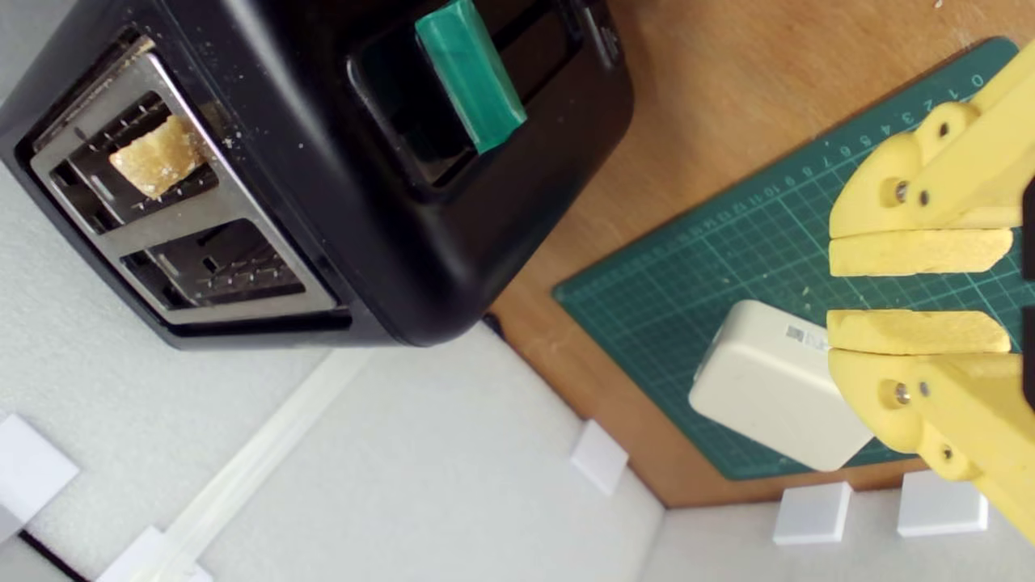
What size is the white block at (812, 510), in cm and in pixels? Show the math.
True size ≈ 6.7 cm
Edges: (811, 486), (814, 543)
Size in the image = √((814 − 811)² + (543 − 486)²) = 57 px
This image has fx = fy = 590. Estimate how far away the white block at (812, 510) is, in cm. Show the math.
Depth = focal length × true size / size in the image = 590 × 6.7 / 57 = 69.4 cm
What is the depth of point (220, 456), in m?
0.58
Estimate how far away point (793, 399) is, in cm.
53.2
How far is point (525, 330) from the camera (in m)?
0.78
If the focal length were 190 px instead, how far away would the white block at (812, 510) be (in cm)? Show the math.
Depth = focal length × true size / size in the image = 190 × 6.7 / 57 = 22.3 cm
